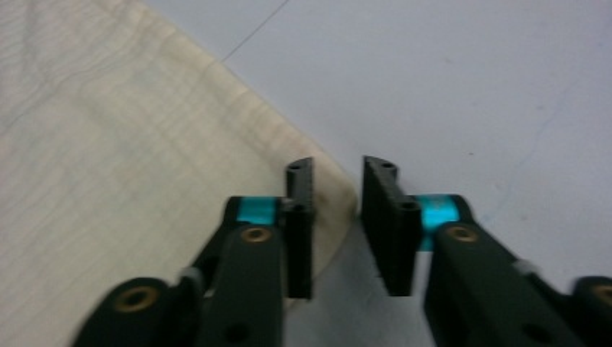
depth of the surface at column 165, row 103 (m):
0.142
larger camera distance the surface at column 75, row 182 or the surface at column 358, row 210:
surface at column 75, row 182
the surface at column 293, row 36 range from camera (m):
0.150
